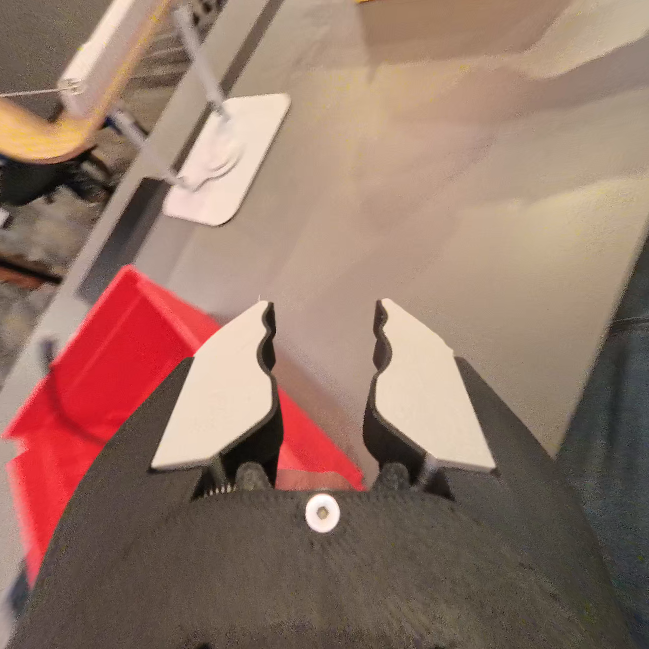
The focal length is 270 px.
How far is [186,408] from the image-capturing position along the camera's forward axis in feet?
0.240

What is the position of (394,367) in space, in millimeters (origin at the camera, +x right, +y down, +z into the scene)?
(22, 14, 86)

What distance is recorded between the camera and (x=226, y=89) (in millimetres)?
485

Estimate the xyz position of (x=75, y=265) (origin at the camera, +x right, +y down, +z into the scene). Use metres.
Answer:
(-0.481, -0.115, 0.526)

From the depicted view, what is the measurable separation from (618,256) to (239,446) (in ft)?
0.932

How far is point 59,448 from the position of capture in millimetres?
279

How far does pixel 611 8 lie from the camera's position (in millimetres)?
253

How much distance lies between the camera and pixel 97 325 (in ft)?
0.889

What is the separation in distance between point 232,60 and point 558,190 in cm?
59.4

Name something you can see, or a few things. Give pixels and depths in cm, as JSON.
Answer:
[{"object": "red bin", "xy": [116, 358], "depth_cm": 30.0}, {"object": "grey table", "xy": [404, 182], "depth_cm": 29.0}]

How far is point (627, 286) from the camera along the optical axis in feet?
0.780

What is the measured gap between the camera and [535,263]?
22.0 centimetres

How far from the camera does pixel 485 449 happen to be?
2.49 inches

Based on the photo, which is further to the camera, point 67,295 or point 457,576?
point 67,295

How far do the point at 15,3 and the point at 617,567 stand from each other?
2.040 feet

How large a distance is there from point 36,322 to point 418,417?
2.853m

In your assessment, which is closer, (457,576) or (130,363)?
(457,576)

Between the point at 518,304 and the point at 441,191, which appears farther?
the point at 441,191
